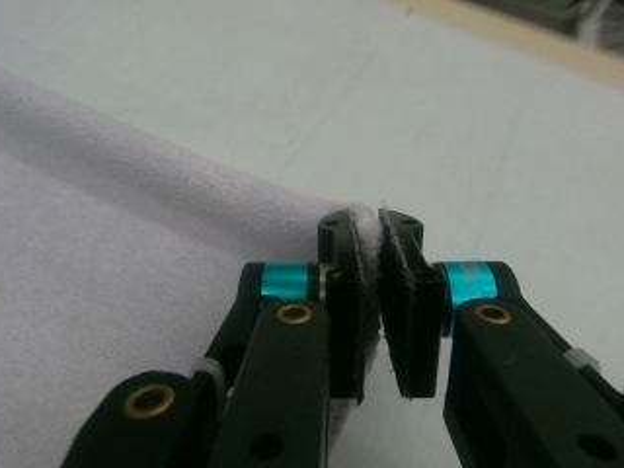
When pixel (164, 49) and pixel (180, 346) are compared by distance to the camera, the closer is pixel (180, 346).
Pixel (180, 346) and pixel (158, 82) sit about 112mm from each other.
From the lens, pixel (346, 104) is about 177mm away.
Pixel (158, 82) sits 172mm from the camera.
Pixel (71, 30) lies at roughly 187mm from the camera.
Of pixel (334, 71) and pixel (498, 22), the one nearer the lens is pixel (334, 71).
